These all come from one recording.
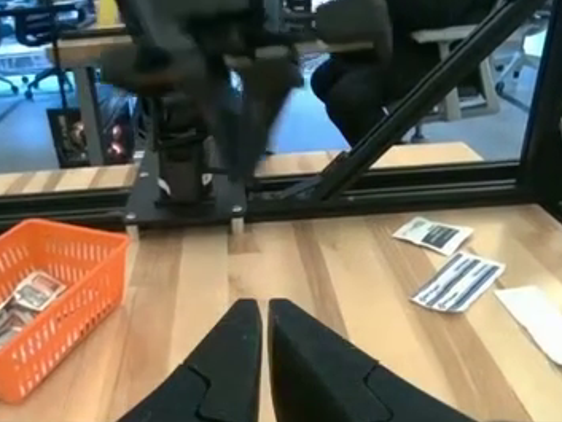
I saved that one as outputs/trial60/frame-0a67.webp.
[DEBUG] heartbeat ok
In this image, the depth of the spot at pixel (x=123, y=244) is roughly 409 millimetres.
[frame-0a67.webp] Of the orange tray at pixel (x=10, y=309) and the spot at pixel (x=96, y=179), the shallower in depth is the orange tray at pixel (x=10, y=309).
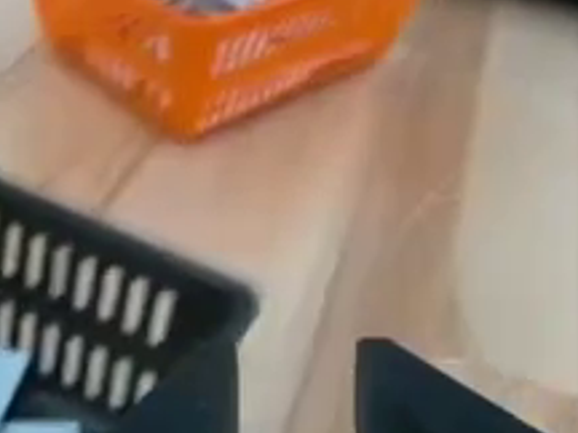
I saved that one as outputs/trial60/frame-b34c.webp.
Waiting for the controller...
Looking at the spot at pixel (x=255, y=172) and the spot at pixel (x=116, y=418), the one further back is the spot at pixel (x=255, y=172).
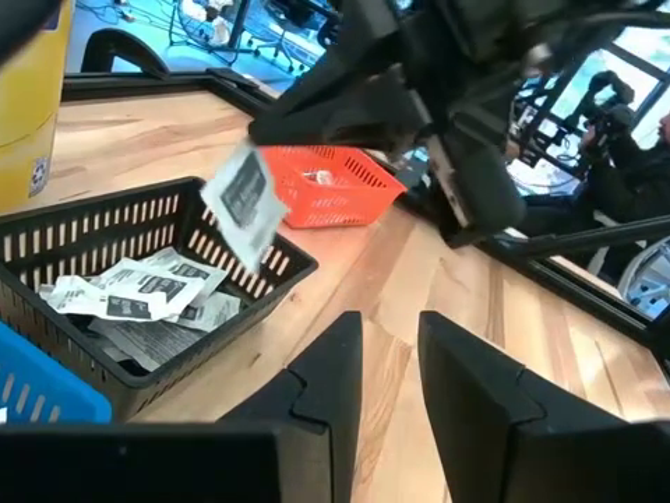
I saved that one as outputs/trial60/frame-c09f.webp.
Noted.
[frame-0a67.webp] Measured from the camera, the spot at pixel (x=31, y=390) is 339 millimetres away.
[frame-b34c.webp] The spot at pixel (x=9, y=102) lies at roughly 329 millimetres from the camera.
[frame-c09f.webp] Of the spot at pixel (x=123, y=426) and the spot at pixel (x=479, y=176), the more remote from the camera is the spot at pixel (x=479, y=176).
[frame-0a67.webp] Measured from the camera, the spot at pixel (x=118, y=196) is 592 millimetres away.
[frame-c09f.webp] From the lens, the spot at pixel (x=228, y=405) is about 259 millimetres away.
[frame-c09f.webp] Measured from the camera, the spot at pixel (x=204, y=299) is 300 millimetres away.
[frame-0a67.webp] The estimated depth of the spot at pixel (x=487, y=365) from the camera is 367 millimetres.
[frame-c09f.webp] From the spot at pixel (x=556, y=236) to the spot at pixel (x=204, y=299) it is 496 millimetres.
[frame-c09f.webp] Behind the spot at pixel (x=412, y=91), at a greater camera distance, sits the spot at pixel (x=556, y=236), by 391 millimetres.
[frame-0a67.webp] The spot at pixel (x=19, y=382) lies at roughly 322 millimetres from the camera.
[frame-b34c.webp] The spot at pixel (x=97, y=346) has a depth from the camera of 213 millimetres.
